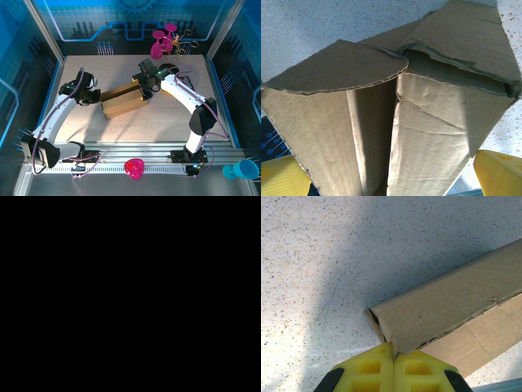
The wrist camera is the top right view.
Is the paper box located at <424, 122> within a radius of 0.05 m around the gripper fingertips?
Yep.
